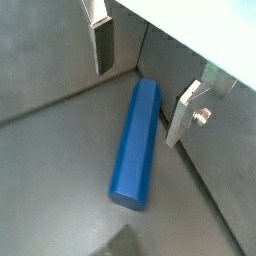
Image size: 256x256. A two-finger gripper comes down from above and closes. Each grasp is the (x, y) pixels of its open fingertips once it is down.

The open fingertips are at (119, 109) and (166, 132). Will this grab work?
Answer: Yes

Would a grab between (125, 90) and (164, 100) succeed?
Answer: No

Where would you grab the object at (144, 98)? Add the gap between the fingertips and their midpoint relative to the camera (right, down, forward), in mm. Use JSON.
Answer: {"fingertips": [[116, 135], [160, 149]], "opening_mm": 72, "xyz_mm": [21, 15, 248]}

